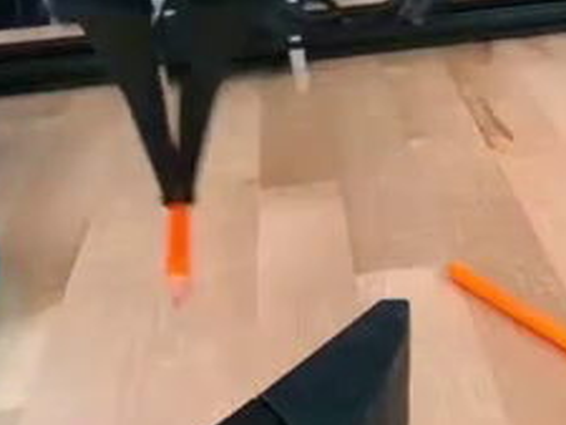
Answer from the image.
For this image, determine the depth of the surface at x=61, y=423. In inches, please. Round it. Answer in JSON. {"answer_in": 13}
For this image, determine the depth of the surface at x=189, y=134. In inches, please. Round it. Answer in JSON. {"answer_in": 11}
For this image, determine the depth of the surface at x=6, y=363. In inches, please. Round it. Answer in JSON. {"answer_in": 15}
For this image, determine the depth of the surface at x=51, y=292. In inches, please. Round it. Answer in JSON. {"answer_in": 17}
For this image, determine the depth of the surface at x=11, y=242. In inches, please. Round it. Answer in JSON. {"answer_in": 19}
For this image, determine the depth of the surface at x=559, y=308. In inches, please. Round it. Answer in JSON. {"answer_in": 14}
